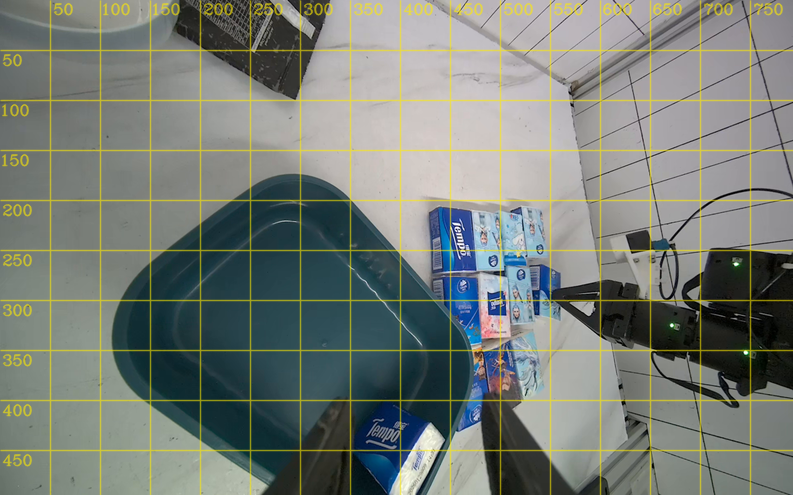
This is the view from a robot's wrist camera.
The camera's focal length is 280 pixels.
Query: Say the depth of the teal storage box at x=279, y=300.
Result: 0.239 metres
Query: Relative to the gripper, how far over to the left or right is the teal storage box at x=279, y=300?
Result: left by 0.112 metres
